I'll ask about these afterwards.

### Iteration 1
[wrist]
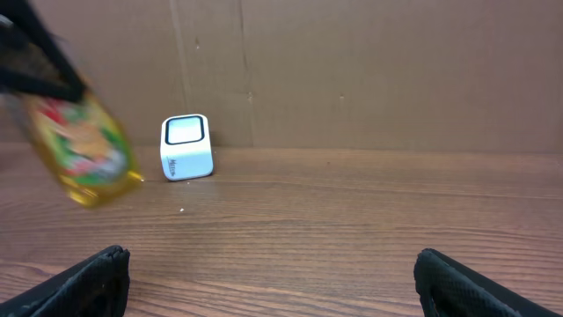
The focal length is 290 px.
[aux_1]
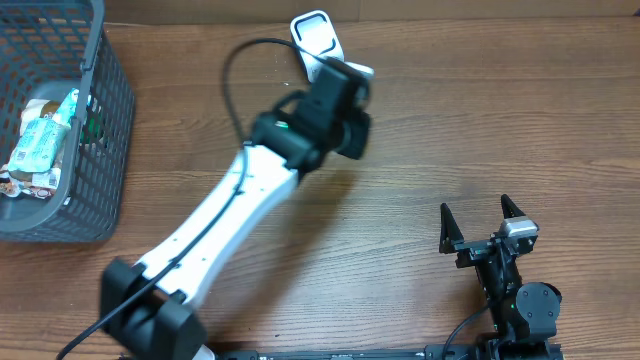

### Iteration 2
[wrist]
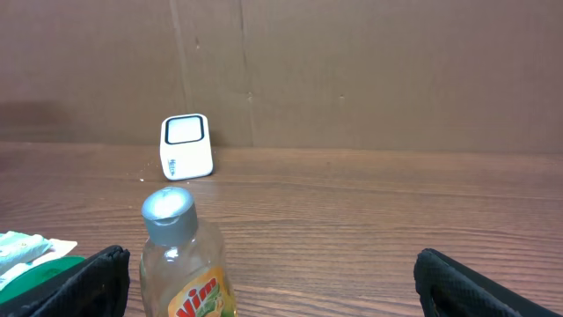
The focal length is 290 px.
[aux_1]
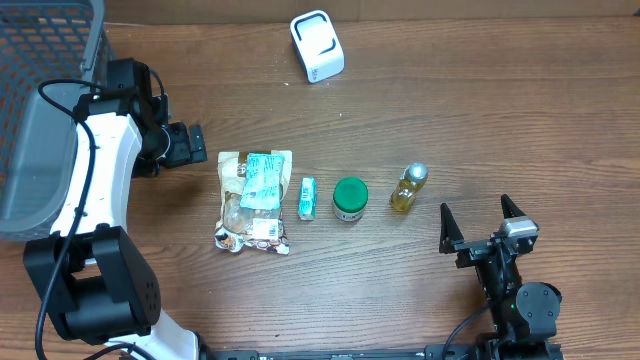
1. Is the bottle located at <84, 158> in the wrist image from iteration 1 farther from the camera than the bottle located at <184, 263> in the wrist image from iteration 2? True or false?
True
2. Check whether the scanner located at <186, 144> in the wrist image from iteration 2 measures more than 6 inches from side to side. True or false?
False
